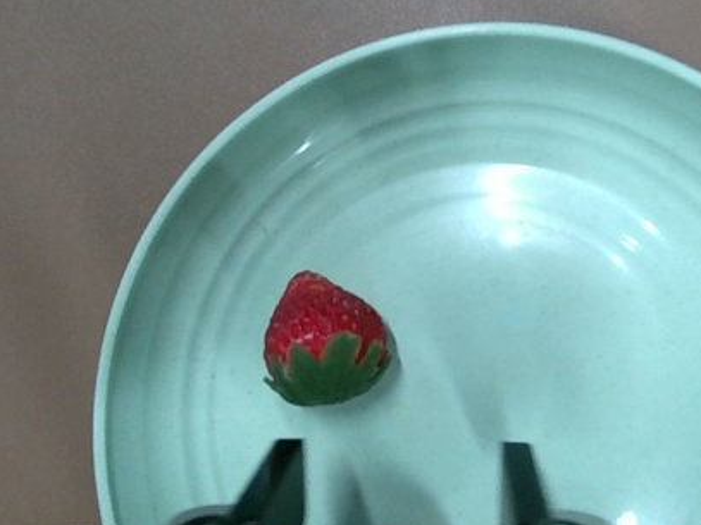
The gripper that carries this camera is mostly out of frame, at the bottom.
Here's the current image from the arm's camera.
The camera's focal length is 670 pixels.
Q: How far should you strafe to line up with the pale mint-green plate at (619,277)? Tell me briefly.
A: For the pale mint-green plate: 6 cm right.
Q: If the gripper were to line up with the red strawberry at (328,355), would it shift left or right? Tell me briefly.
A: Left, that's it.
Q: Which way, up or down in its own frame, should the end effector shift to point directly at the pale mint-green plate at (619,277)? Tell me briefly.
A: It's up.
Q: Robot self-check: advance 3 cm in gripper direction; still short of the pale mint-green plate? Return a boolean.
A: False
